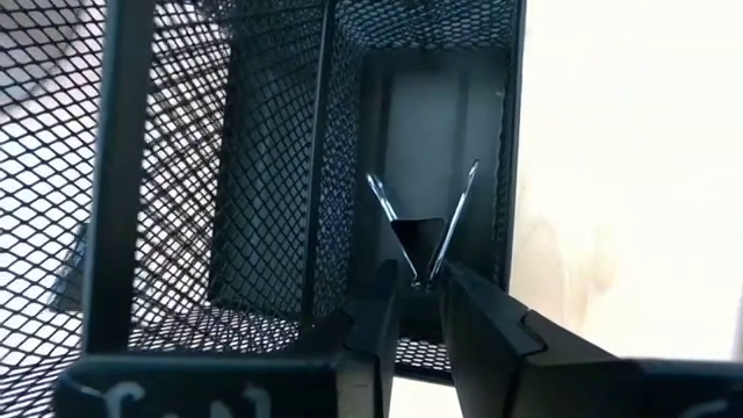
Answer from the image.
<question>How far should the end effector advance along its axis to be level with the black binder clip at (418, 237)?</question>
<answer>Approx. 2.5 cm</answer>
